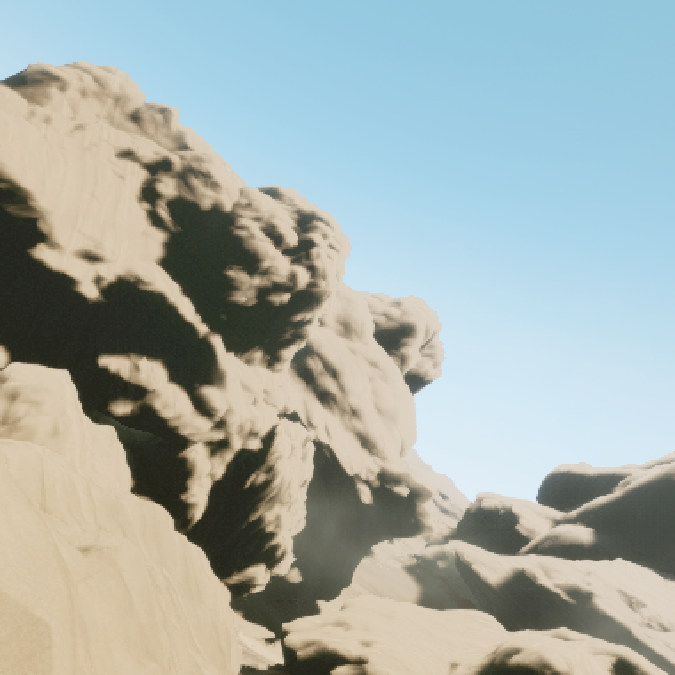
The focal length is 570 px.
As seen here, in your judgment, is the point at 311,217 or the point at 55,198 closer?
the point at 55,198

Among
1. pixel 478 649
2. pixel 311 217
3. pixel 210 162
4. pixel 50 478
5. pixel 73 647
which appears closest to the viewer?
pixel 73 647

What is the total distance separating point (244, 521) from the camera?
1770 inches

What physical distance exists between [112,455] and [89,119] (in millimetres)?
29067

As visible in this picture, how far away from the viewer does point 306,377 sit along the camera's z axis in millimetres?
72585

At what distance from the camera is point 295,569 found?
58200 millimetres

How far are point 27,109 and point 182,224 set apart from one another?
47.2 feet

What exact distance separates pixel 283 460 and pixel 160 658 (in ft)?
119

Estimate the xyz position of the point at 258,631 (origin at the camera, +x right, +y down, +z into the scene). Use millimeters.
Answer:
(-7568, 27613, 52730)

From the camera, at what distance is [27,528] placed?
3.51m

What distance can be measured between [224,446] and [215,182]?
2424 cm

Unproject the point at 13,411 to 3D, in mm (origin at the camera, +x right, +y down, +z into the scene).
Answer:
(-15155, 3436, 25514)

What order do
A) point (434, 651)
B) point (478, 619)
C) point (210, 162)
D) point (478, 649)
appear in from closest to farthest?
1. point (434, 651)
2. point (478, 649)
3. point (478, 619)
4. point (210, 162)

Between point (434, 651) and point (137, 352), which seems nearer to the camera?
point (434, 651)

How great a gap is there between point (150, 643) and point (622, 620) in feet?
222

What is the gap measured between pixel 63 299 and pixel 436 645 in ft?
113

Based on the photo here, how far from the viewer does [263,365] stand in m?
49.8

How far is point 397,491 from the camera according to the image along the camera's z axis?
66.4 metres

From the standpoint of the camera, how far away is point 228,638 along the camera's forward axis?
16380 millimetres

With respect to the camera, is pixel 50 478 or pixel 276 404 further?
pixel 276 404

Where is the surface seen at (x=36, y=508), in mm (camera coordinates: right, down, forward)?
(-2176, 1235, 3948)

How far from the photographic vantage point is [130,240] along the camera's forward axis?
44242mm

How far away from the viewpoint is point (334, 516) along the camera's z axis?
64165mm
